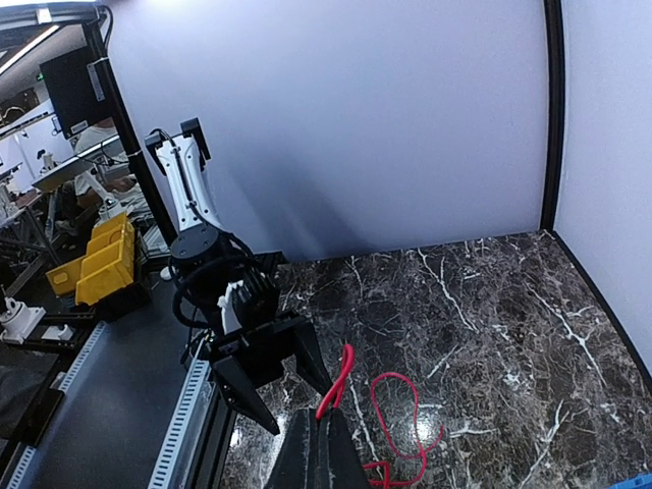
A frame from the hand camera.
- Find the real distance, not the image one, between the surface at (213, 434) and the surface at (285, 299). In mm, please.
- Looks like 339 millimetres.
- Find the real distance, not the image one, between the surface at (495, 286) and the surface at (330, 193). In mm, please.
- Looks like 426 millimetres.
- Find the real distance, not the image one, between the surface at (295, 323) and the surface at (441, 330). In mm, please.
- Looks like 369 millimetres.
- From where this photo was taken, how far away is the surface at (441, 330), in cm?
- The camera is 59.7 centimetres from the surface at (441, 330).
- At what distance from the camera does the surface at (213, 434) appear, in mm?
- 507 millimetres, roughly.
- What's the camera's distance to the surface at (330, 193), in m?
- Maybe 0.815 metres.
